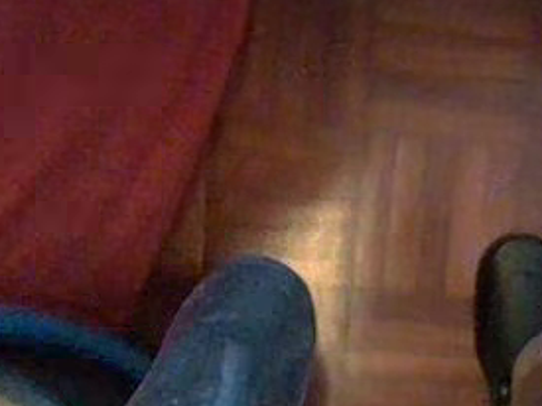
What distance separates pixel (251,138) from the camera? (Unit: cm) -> 67.5
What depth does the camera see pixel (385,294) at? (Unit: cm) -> 65.1
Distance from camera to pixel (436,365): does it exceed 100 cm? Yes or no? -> no
